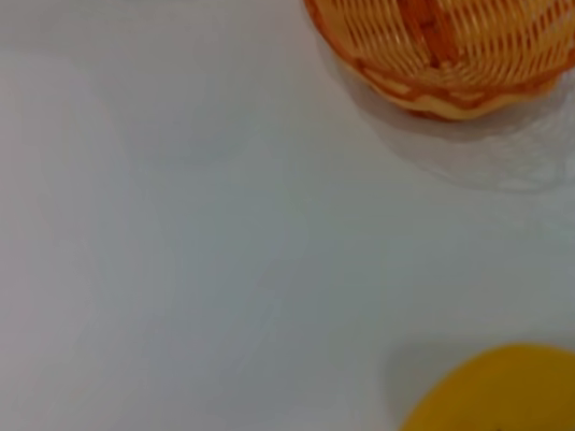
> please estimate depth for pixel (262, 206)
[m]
0.265 m
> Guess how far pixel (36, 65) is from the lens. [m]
0.314 m
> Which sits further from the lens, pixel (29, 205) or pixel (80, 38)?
pixel (80, 38)
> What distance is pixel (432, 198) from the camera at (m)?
0.263 m
